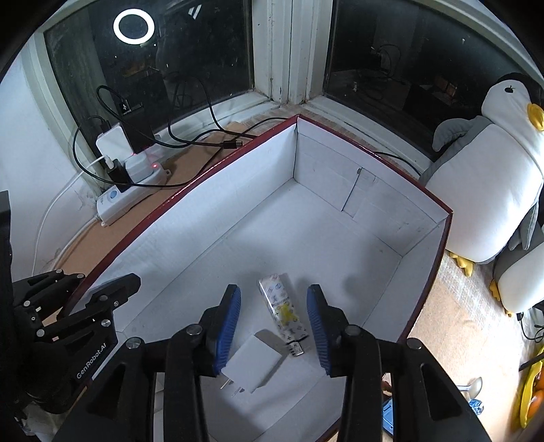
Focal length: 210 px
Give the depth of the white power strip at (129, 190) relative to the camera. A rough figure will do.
249 mm

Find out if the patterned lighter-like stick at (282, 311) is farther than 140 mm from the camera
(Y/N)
Y

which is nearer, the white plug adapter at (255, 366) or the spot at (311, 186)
the white plug adapter at (255, 366)

